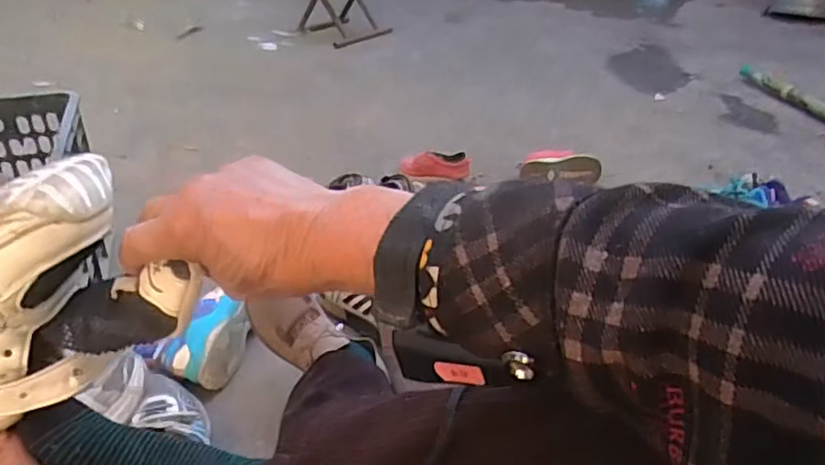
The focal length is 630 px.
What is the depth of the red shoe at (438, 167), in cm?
133.4
